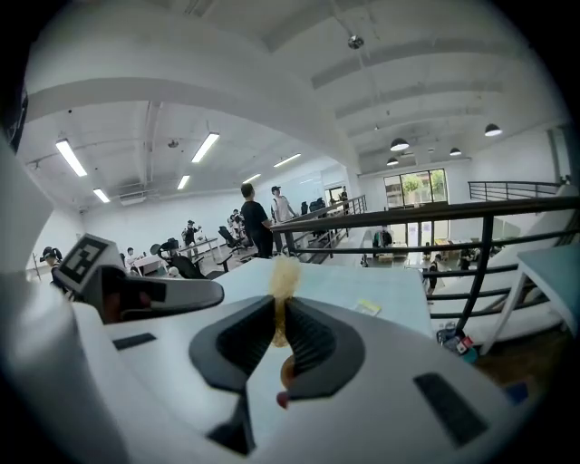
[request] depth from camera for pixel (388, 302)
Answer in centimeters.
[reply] about 39.2 centimeters
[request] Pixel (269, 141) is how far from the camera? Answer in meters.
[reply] about 3.897 meters
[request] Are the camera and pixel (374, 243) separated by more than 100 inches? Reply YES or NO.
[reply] YES
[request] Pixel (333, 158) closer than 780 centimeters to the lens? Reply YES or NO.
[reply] YES
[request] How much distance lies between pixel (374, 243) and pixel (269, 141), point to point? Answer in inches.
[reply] about 252.6 inches
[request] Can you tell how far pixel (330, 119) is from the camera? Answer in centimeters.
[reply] about 298.7 centimeters
